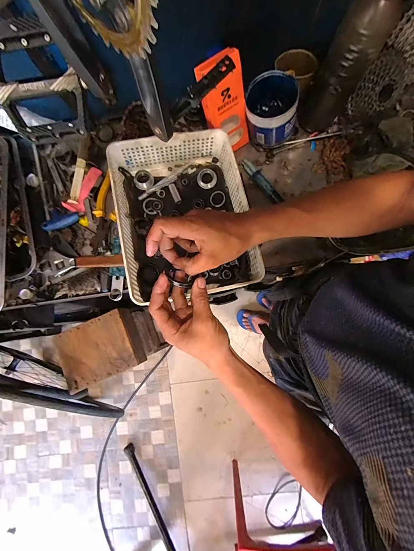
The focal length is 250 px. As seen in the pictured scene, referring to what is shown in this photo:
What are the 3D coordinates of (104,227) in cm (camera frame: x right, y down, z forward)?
(-23.9, -11.2, 57.1)

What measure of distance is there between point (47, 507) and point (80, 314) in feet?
3.669

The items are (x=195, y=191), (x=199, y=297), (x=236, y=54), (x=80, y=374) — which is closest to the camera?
(x=199, y=297)

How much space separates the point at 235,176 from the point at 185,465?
1486mm

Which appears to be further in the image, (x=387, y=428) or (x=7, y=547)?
(x=7, y=547)

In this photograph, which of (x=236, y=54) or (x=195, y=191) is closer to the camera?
(x=236, y=54)

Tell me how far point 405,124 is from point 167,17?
50.8 centimetres

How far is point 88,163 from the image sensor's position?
58.3 cm

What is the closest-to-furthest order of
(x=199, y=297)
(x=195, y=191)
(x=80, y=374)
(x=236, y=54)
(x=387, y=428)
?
(x=387, y=428)
(x=199, y=297)
(x=236, y=54)
(x=195, y=191)
(x=80, y=374)

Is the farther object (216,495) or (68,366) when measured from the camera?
(216,495)

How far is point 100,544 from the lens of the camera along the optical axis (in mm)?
1318

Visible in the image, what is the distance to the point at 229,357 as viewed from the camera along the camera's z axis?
13.67 inches

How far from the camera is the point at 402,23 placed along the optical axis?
17.92 inches

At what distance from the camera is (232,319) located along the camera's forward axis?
1381 mm

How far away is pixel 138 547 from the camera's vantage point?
1.295 metres

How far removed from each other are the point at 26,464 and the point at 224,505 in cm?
110.8

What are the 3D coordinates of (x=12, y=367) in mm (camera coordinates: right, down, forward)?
(-868, 412, 1096)

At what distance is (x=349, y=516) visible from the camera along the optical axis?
252 millimetres

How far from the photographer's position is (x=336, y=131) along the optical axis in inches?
21.42

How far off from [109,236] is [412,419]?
0.572 meters

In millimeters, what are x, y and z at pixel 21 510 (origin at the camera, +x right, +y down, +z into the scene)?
(-1015, 1289, 1345)

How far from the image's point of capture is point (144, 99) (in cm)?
28.5

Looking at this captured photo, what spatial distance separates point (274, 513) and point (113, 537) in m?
0.860
